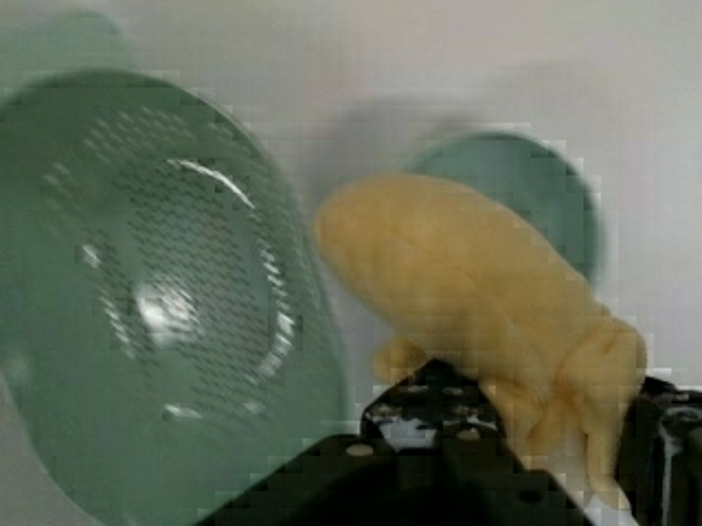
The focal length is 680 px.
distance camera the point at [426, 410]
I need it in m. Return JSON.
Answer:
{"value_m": 0.124}
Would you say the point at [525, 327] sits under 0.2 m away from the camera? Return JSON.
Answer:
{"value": true}
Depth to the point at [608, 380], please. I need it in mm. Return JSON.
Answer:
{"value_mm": 134}
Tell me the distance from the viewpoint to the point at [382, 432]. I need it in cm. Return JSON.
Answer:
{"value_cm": 11.9}
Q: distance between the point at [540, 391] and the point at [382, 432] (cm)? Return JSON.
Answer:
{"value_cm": 3.8}
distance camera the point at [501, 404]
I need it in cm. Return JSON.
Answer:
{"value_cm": 13.6}
